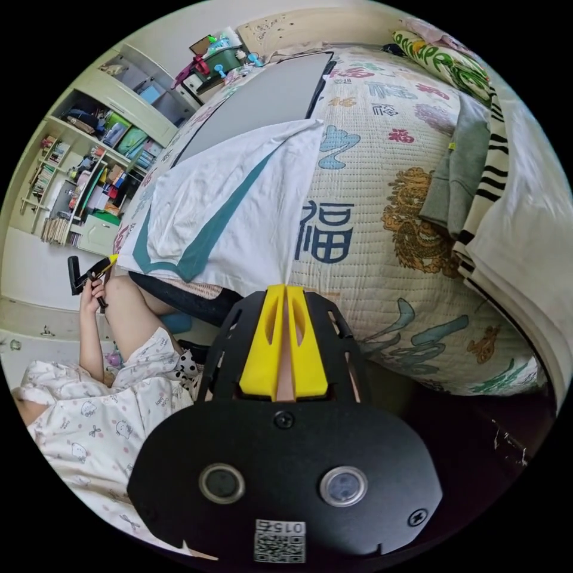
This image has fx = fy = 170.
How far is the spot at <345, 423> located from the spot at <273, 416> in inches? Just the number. 1
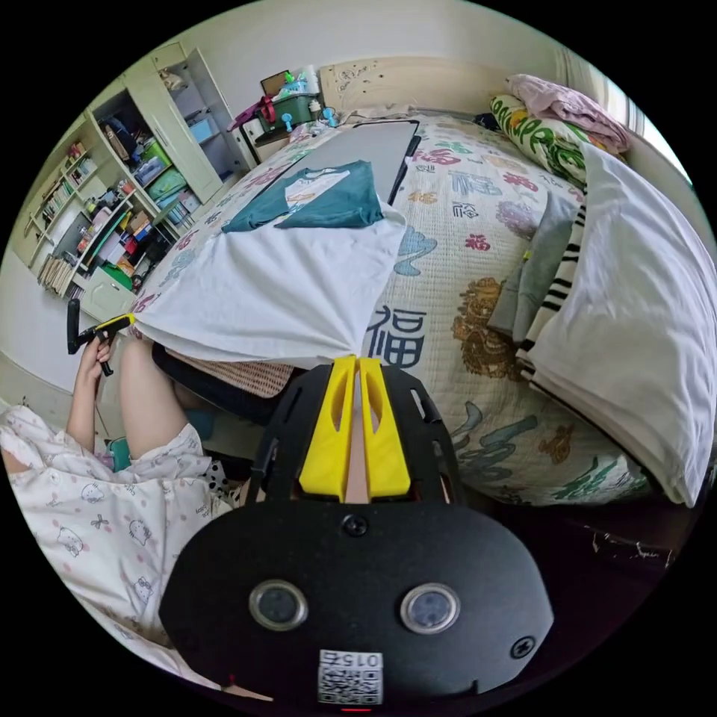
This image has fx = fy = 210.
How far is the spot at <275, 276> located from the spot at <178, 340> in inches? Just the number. 13
